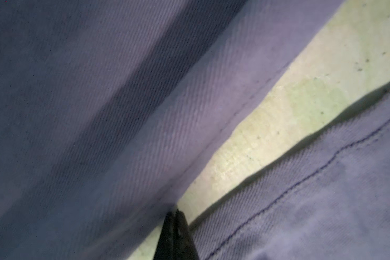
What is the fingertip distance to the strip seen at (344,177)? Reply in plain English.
It's 9.5 cm.
